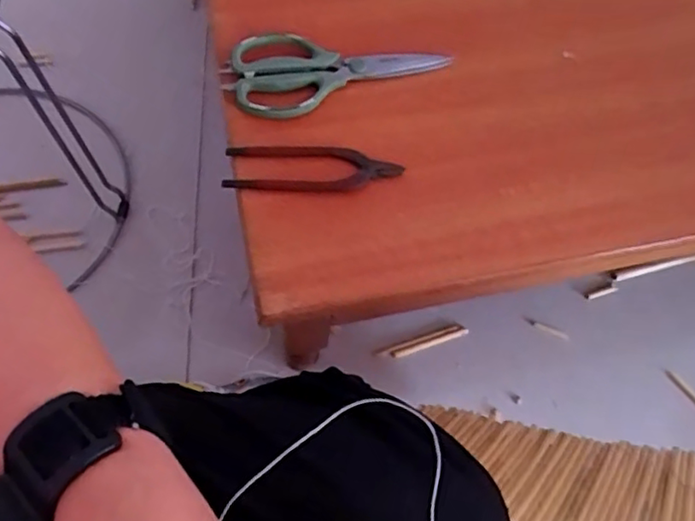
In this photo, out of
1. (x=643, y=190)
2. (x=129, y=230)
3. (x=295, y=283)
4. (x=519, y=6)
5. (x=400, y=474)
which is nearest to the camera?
(x=400, y=474)

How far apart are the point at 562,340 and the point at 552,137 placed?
0.275 metres

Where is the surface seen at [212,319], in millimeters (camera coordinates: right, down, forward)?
(-164, 71, 740)

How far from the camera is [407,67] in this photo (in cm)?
60.8

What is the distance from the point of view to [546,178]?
0.561m

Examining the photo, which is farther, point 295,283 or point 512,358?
point 512,358

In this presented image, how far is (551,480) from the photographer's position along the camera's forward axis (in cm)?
51.2

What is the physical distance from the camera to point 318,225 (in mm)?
527

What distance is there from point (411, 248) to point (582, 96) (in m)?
0.248

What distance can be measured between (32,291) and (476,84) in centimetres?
48.6

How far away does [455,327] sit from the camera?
73.3 cm

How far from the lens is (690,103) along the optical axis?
24.49 inches

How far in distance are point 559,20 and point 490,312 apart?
0.335m

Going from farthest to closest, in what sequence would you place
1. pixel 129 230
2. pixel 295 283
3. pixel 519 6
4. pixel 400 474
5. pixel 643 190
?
pixel 129 230
pixel 519 6
pixel 643 190
pixel 295 283
pixel 400 474

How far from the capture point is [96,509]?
21.3 centimetres

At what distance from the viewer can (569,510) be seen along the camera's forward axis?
1.522 feet

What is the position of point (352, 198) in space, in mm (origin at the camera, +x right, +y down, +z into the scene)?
(4, -55, 542)

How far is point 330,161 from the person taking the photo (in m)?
0.550

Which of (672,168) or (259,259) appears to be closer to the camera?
(259,259)

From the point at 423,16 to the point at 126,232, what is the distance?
446 millimetres

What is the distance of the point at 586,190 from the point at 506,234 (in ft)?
0.299

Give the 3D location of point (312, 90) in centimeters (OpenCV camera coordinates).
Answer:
(-3.3, -16.1, 58.0)

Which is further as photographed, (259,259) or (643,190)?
(643,190)
